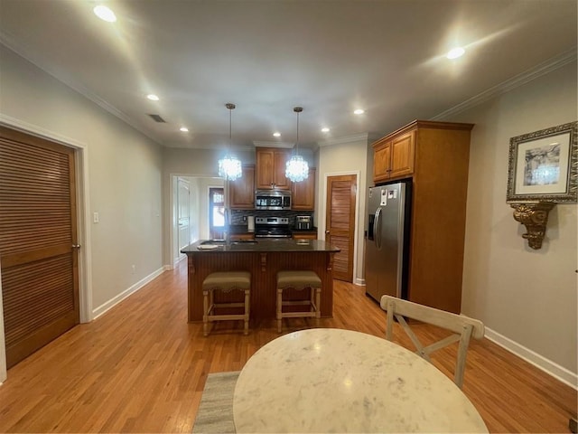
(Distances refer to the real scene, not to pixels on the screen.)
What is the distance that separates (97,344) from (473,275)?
403cm

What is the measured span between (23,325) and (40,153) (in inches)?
60.5

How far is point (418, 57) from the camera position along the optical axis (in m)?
2.02

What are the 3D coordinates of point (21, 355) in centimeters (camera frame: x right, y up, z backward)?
(-230, -119, -212)

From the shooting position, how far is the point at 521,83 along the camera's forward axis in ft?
7.54

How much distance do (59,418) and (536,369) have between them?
366 cm

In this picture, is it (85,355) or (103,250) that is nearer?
(85,355)

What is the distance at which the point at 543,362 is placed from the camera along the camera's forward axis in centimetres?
212

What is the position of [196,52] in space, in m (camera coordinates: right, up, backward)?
(-0.74, 1.32, -1.99)

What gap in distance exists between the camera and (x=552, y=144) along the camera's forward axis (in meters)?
2.06

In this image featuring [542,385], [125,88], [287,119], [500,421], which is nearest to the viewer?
[500,421]

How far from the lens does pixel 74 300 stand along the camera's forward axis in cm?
272

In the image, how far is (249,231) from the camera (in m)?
5.18

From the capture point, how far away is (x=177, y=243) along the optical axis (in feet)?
18.6

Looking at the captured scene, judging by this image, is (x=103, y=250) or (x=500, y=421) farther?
(x=103, y=250)

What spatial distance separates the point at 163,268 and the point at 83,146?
3.04m

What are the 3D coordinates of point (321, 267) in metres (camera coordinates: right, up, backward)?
(0.40, -0.63, -3.10)

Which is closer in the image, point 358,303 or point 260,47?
point 260,47

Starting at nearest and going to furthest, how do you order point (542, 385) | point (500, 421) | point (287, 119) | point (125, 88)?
1. point (500, 421)
2. point (542, 385)
3. point (125, 88)
4. point (287, 119)

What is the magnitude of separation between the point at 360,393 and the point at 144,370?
1.98 m

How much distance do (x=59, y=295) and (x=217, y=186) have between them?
6.06 metres

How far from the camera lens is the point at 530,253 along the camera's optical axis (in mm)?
2232

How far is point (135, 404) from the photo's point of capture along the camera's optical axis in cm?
171
